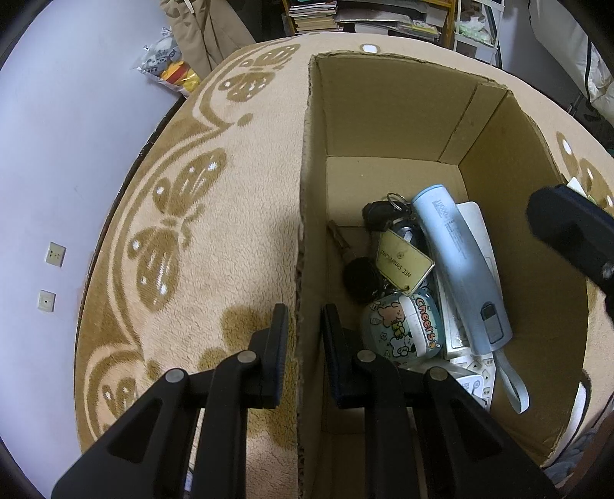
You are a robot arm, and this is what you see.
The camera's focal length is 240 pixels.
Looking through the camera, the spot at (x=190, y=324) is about 19.4 centimeters away.
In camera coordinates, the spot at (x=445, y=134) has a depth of 15.2 centimeters.
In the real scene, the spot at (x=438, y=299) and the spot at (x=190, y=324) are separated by 20.6 centimeters, point to point.
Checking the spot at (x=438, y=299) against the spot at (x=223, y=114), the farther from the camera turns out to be the spot at (x=223, y=114).
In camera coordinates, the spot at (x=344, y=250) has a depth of 17.8 centimeters.
